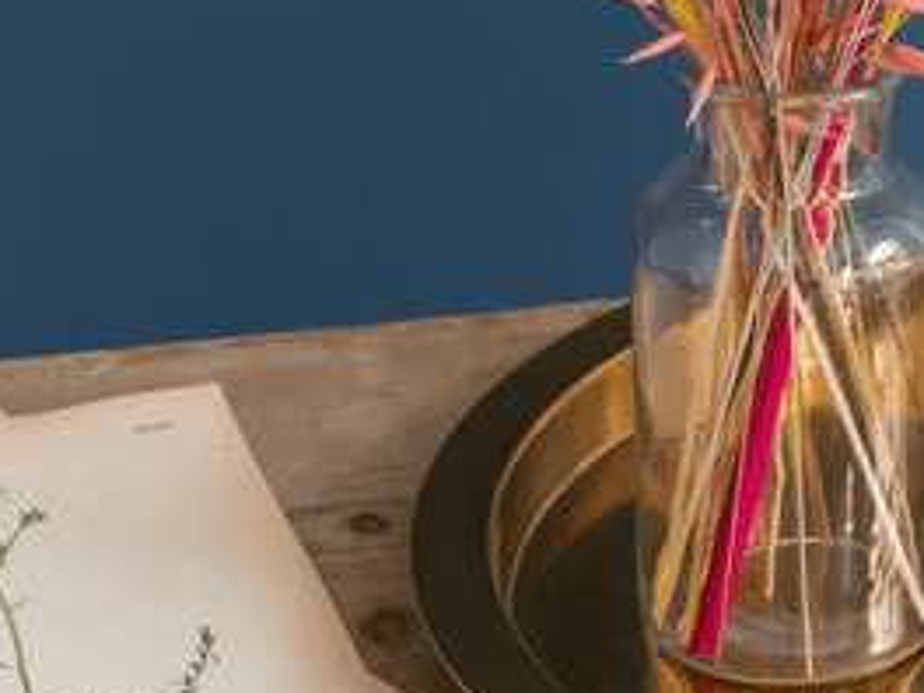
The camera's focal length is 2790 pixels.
What's the depth to the clear glass vase at (789, 393)? No need to be exact.
895 mm.
